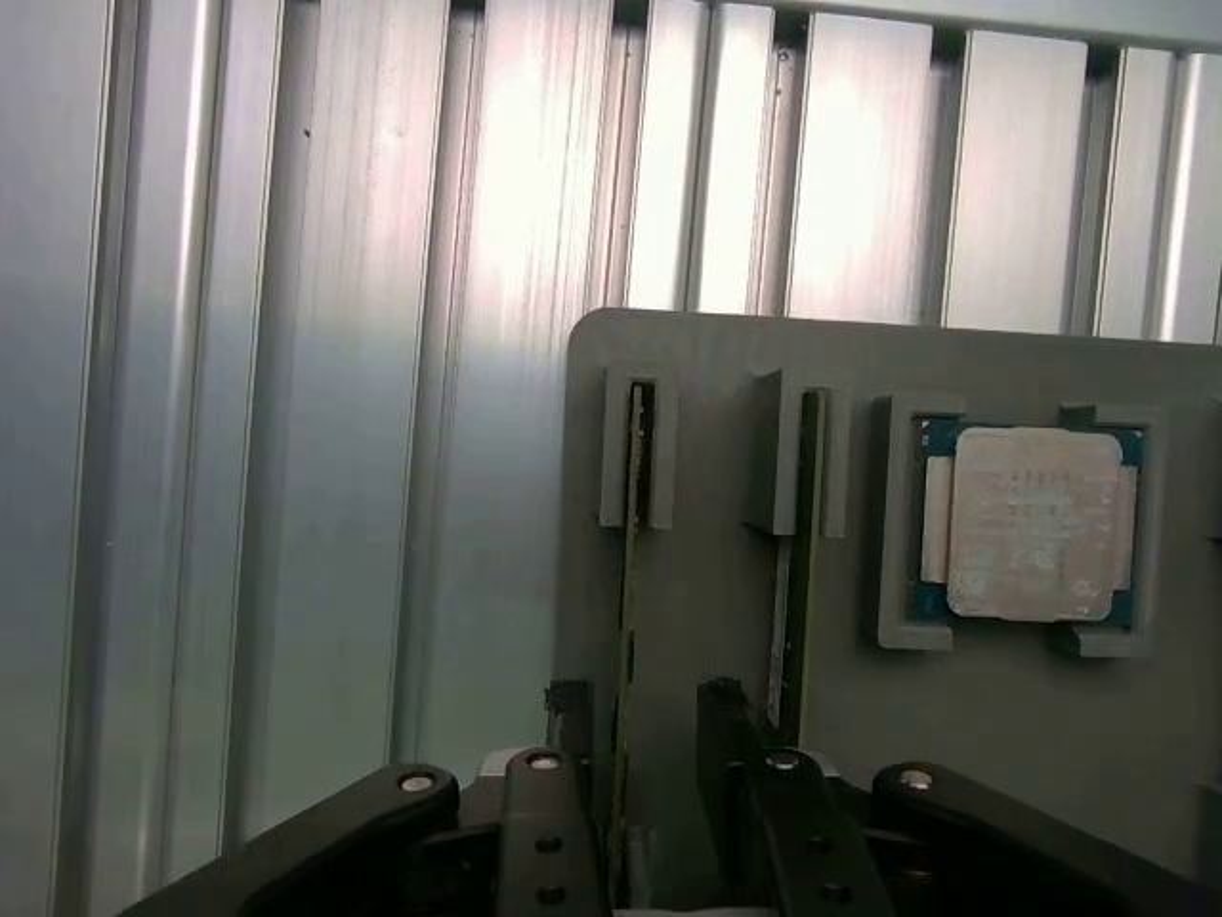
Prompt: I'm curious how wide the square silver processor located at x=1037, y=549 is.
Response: The square silver processor located at x=1037, y=549: about 4.7 centimeters.

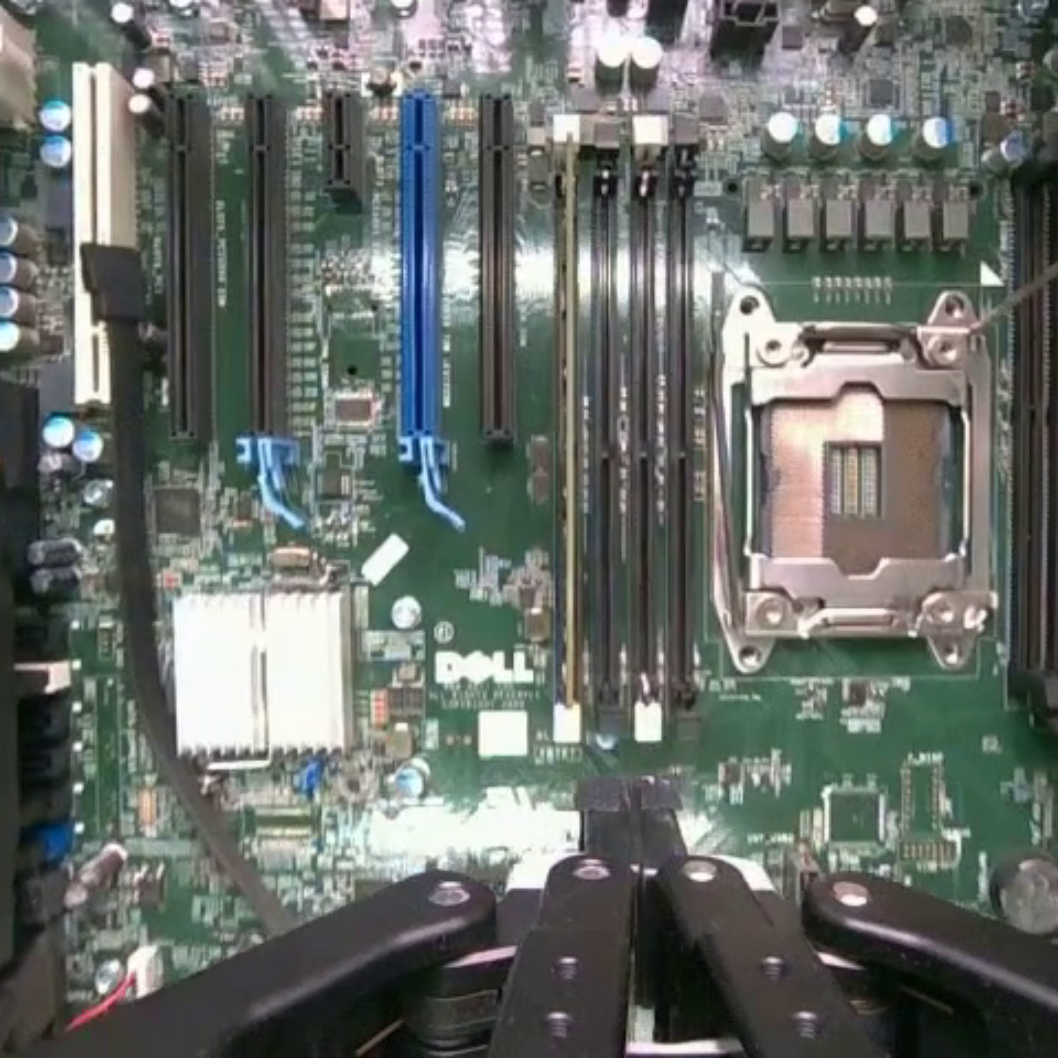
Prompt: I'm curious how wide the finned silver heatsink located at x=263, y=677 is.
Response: The finned silver heatsink located at x=263, y=677: about 4.6 centimeters.

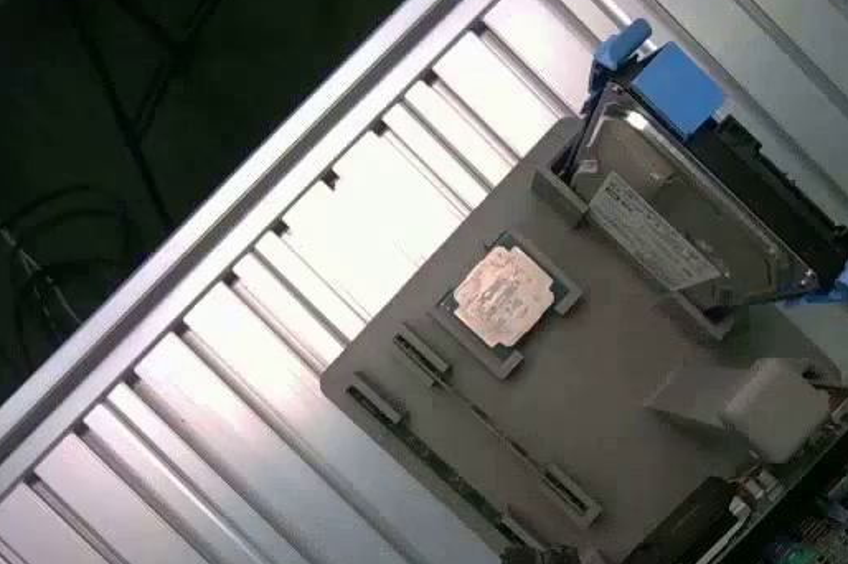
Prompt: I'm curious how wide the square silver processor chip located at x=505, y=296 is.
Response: The square silver processor chip located at x=505, y=296: about 5.1 centimeters.

